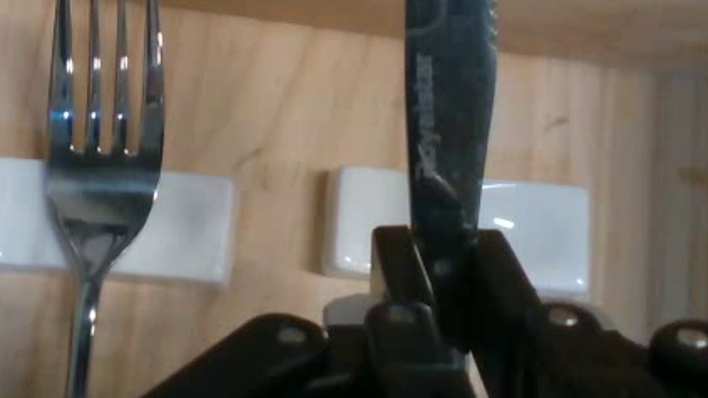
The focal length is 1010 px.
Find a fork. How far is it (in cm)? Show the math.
Location: (104, 163)
Edge pixels: (47, 208), (149, 214)
Size in pixels = √((149 − 47)² + (214 − 208)²) = 102 px
True size ≈ 2.8 cm
Distance = focal length × true size / size in pixels = 1010 × 2.8 / 102 = 27.7 cm
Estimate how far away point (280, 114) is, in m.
0.313
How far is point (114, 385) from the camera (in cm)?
28.9
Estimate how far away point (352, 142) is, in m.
0.312
